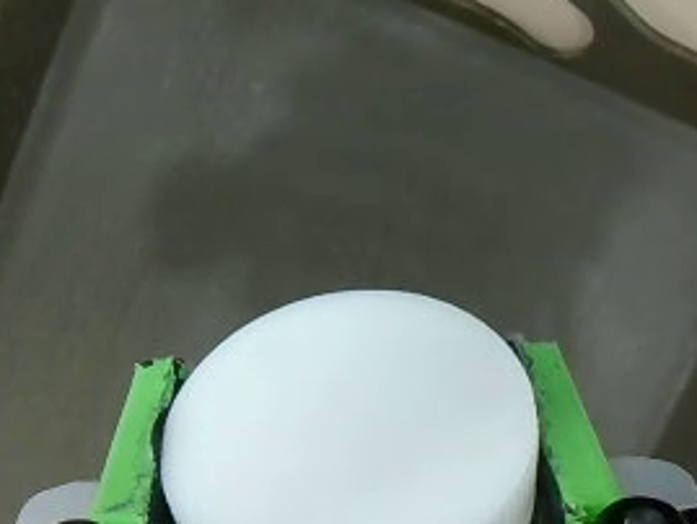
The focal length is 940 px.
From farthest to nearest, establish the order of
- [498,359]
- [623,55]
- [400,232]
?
[400,232] > [623,55] > [498,359]

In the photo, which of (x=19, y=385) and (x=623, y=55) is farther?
(x=19, y=385)

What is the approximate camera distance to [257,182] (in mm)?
315

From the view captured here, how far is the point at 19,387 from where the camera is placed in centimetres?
33.5

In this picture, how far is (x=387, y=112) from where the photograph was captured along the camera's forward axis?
308 millimetres

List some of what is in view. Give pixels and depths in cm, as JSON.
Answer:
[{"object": "tray", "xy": [366, 143], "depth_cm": 31.0}, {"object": "flask", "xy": [340, 442], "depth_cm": 12.7}]

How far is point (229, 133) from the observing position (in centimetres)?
31.3

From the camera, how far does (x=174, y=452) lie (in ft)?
0.420

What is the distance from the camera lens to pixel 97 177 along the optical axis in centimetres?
31.9

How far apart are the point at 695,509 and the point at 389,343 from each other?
2.02 inches

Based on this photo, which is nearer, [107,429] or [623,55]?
[623,55]

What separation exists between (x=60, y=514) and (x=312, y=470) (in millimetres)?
34

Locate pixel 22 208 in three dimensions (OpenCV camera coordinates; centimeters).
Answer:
(-11.7, -1.8, 32.2)

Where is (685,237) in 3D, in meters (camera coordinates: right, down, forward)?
(0.116, -0.007, 0.310)

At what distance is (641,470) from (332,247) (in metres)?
0.205

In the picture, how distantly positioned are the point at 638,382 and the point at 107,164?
0.661ft

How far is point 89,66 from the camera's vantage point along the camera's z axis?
31.2 cm

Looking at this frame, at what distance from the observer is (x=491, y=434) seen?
0.125 meters
